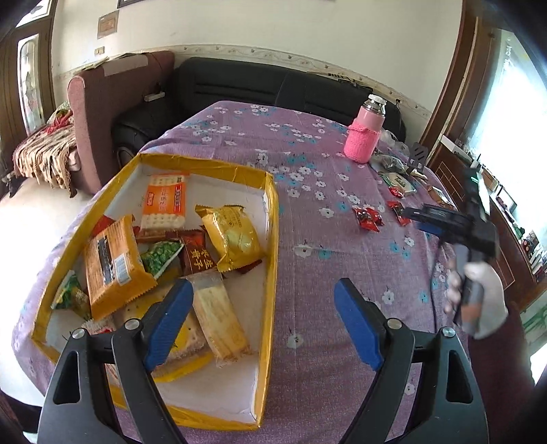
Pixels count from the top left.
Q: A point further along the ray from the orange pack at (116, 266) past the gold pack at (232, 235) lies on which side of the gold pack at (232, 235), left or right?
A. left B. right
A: B
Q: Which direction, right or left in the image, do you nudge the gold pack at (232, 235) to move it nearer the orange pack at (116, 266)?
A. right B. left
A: B
